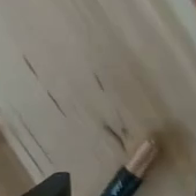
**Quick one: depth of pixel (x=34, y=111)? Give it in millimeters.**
I'd say 154 millimeters.

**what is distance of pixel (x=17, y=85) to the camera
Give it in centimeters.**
15 centimeters, roughly.

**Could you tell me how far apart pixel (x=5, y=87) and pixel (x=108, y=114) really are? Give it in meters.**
About 0.04 meters, straight-line.

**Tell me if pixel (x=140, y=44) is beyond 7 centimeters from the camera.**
yes

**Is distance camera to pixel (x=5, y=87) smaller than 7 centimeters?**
no

